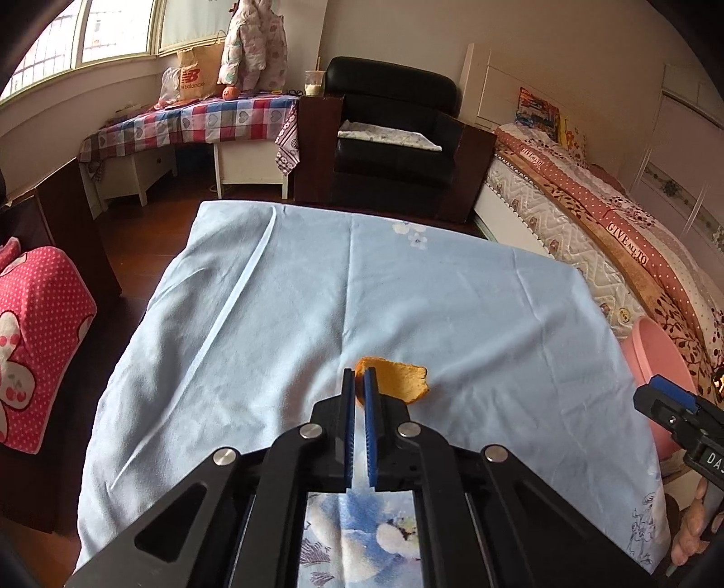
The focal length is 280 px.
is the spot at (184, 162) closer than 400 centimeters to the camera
Yes
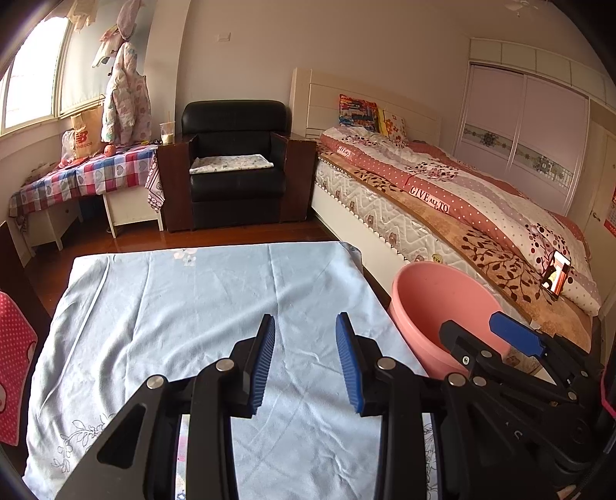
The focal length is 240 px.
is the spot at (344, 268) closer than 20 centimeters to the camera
No
